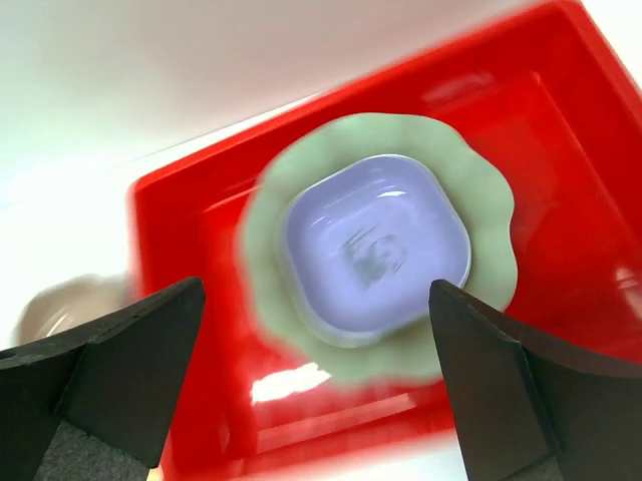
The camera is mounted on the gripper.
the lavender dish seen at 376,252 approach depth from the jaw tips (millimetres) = 135
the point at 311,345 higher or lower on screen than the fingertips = lower
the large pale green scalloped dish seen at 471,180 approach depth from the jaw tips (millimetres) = 153
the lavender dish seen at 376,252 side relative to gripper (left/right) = right
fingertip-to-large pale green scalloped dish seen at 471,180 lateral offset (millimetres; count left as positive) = -117
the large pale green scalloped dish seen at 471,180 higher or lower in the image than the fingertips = higher
